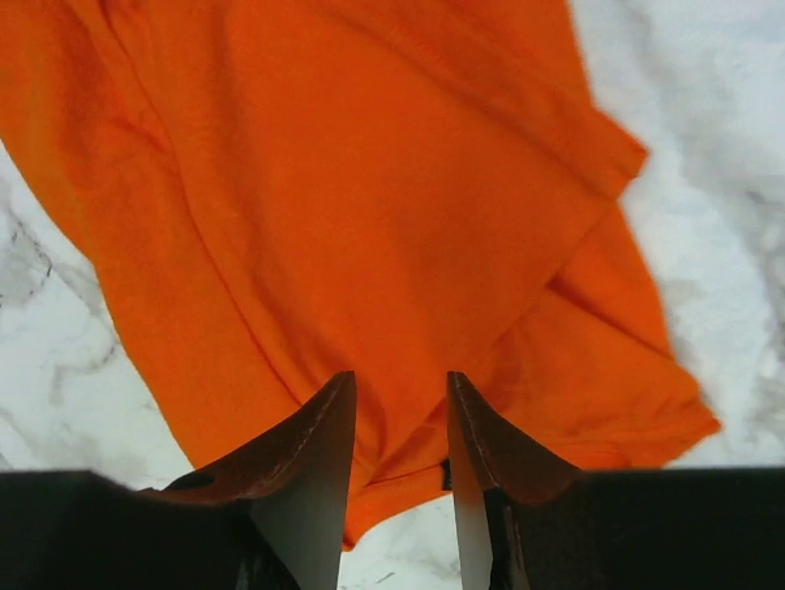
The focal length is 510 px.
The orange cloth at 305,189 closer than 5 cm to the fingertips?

No

